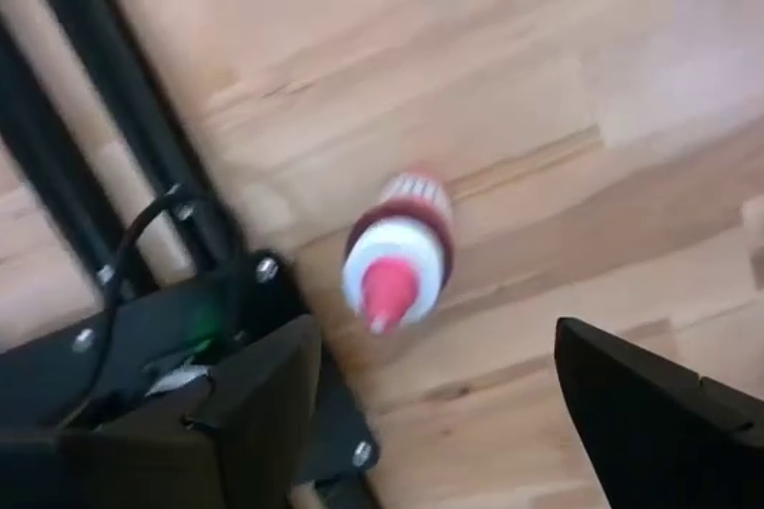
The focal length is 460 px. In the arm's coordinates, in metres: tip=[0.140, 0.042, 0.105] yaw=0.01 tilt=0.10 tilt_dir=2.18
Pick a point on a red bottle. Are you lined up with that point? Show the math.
Red bottle: at (399, 267)
Going straight down, the gripper lands at: (439, 235)
Offset right in the picture ≈ -0.013 m
Offset up in the picture ≈ 0.013 m (measured in the arm's xy plane; from this camera angle, the point appears below the landing spot)
Picture right, in the arm's axes = (cos(yaw), sin(yaw)) = (cos(0.01), sin(0.01)) = (1.000, 0.010)
Picture up, in the arm's axes = (-sin(yaw), cos(yaw)) = (-0.010, 1.000)
Move = offset right · picture right + offset up · picture up = -0.013 · (1.000, 0.010) + 0.013 · (-0.010, 1.000) = (-0.013, 0.013) m
Target = tip + move = (0.140, 0.042) + (-0.013, 0.013) = (0.127, 0.055) m
Length of the move = √((-0.013)² + 0.013²) = 0.018 m
Lined up (within 0.02 m)? 0.018 < 0.02, so yes
